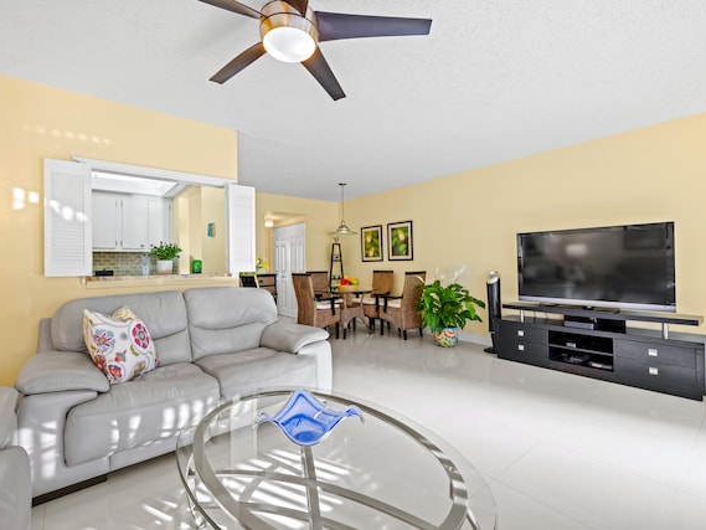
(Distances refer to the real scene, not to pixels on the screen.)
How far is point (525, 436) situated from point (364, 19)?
2.57m

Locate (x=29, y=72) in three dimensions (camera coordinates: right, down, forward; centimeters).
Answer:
(-226, -134, 231)

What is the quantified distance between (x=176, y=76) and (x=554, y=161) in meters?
4.02

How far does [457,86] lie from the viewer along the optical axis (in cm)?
264

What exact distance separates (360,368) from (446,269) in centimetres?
234

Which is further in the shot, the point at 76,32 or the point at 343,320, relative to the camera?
the point at 343,320

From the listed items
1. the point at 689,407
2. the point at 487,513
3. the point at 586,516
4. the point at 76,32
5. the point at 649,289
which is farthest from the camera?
the point at 649,289

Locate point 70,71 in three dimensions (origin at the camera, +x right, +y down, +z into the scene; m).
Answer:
(-1.96, -1.34, 2.30)

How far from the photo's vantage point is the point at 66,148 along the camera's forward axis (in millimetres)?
2569

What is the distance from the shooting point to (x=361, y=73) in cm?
244

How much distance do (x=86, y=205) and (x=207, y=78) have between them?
1.37m

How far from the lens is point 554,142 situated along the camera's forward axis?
386cm

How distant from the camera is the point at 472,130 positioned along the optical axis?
353 centimetres

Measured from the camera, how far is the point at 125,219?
5.12 meters

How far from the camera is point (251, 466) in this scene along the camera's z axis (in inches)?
53.4

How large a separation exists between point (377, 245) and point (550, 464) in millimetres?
4837

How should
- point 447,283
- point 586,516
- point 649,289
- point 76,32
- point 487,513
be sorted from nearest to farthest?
point 487,513 < point 586,516 < point 76,32 < point 649,289 < point 447,283

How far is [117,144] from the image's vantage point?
278 centimetres

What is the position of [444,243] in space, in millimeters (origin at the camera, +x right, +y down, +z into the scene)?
(1414, -327, 5316)

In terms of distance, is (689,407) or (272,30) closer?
(272,30)

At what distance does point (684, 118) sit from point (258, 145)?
4220 mm

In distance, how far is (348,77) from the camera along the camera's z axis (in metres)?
2.49

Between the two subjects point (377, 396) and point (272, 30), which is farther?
point (377, 396)
